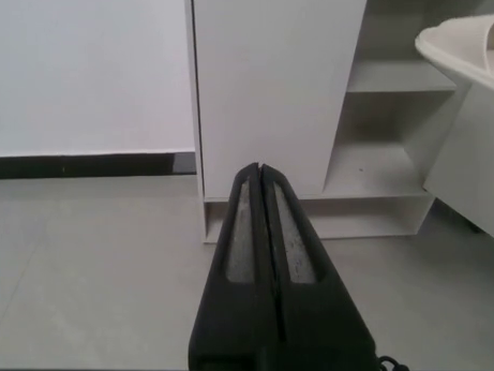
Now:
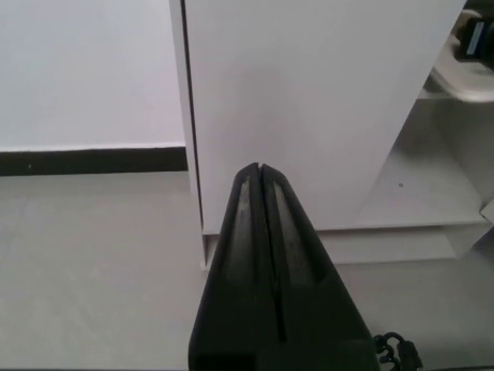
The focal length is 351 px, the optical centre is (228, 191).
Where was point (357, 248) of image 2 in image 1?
[331, 225]
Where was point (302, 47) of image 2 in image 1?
[269, 49]
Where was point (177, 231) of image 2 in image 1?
[184, 215]
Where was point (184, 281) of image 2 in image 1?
[190, 250]
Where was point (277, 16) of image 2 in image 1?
[252, 29]
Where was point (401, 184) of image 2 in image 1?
[359, 167]
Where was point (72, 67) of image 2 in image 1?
[107, 85]
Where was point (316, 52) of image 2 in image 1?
[278, 52]
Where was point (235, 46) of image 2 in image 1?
[227, 48]
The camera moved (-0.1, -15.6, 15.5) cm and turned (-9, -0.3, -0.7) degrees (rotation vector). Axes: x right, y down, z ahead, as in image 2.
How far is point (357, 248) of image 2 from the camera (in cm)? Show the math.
Same point in image 1: (331, 225)
Lens distortion: small
With the camera's turn undone = (331, 225) rotated by (9, 0.3, 0.7) degrees = (333, 171)
Shift in y = 171 - 248 = -77 px
Pixels from centre = 171 - 191 = -20 px
Depth = (focal length * move down - pixels from centre * move ahead) / shift = (351 * (-15.6) - (-20) * 15.5) / (-77) = (-5475.6 - (-310)) / (-77) = -5165.6 / (-77) = 67.1 cm
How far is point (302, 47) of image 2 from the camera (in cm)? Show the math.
Same point in image 1: (269, 49)
Lens distortion: small
With the camera's turn undone = (269, 49) rotated by (9, 0.3, 0.7) degrees = (277, -20)
Shift in y = -20 - 47 = -67 px
Pixels from centre = -20 - 191 = -211 px
Depth = (focal length * move down - pixels from centre * move ahead) / shift = (351 * (-15.6) - (-211) * 15.5) / (-67) = (-5475.6 - (-3270.5)) / (-67) = -2205.1 / (-67) = 32.9 cm
